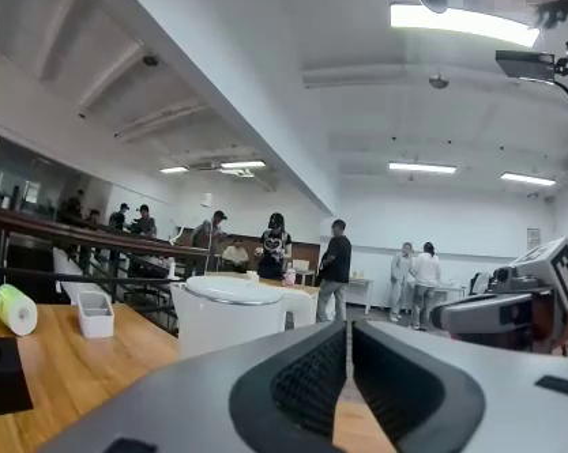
camera distance: pixel (320, 135) less than pixel (262, 302)? nope
Please determine how far apart pixel (519, 233) and pixel (228, 188) are. approximately 26.2 feet
Next, the distance between pixel (179, 142) and pixel (320, 135). approximately 12.2 feet
For pixel (519, 233) and pixel (224, 328), which is farther from the camera? pixel (519, 233)
Need the farther of pixel (179, 142) and pixel (228, 188) from the camera. pixel (228, 188)
i need the depth for pixel (179, 127) approximately 14.5 feet
